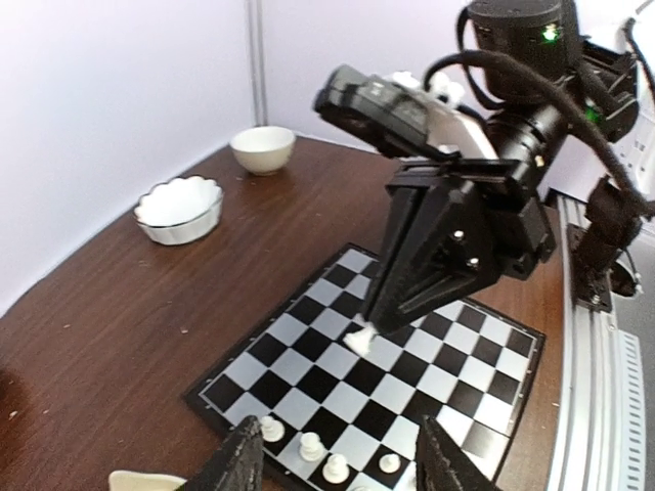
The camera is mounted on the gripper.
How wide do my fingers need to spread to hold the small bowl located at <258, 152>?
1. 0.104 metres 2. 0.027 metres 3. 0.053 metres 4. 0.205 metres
1

